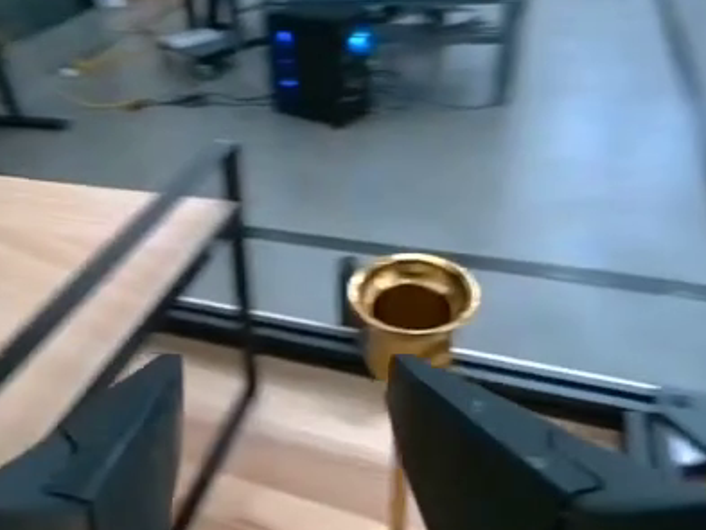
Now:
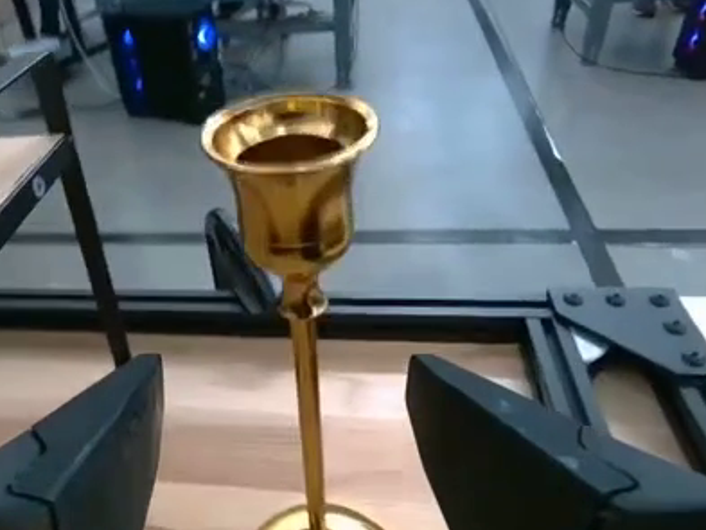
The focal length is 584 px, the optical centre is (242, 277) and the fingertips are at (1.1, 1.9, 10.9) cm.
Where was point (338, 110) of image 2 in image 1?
[452, 279]
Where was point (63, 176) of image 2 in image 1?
[232, 233]
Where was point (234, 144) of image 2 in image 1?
[370, 295]
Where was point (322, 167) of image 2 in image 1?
[431, 333]
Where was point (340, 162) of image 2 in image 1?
[445, 331]
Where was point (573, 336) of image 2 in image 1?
[672, 438]
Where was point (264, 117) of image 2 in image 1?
[394, 273]
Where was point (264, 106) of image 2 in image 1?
[394, 264]
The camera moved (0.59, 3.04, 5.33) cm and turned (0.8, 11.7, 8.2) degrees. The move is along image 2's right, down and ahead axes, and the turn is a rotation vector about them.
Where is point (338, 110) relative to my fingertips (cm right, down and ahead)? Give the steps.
In image 1: (452, 279)
Lens distortion: small
Without the rotation = (452, 279) rotated by (-0.8, -11.7, -8.2) degrees = (324, 267)
Disparity in y = 267 - 110 = 157 px
Pixels from centre = 267 - 277 = -10 px
Depth = (focal length · move down - pixels from centre · move ahead) / disparity = (584 · 3.04 - (-10) · 5.33) / 157 = (1775.36 - (-53.3)) / 157 = 1828.66 / 157 = 11.6 cm
Right of the camera = (x - centre x) · depth / focal length = (338 - 242) · 11.6 / 584 = 1.9 cm
Down from the camera = (y - centre y) · depth / focal length = (110 - 277) · 11.6 / 584 = -3.3 cm
From the fingertips = (right, down, depth) - fingertips = (1.9, -3.3, 11.6) - (1.1, 1.9, 10.9) = (0.8, -5.2, 0.7) cm
Would the fingertips close on that exact spot? no
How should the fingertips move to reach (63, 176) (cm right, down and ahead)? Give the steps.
In image 1: (232, 233)
Lens distortion: small
Without the rotation = (232, 233) rotated by (-0.8, -11.7, -8.2) degrees = (105, 251)
Disparity in y = 251 - 176 = 75 px
Pixels from centre = 251 - 277 = -26 px
Depth = (focal length · move down - pixels from centre · move ahead) / disparity = (584 · 3.04 - (-26) · 5.33) / 75 = (1775.36 - (-138.58)) / 75 = 1913.94 / 75 = 25.5 cm
Right of the camera = (x - centre x) · depth / focal length = (63 - 242) · 25.5 / 584 = -7.8 cm
Down from the camera = (y - centre y) · depth / focal length = (176 - 277) · 25.5 / 584 = -4.4 cm
From the fingertips = (right, down, depth) - fingertips = (-7.8, -4.4, 25.5) - (1.1, 1.9, 10.9) = (-8.9, -6.3, 14.6) cm
Would the fingertips close on that exact spot? no
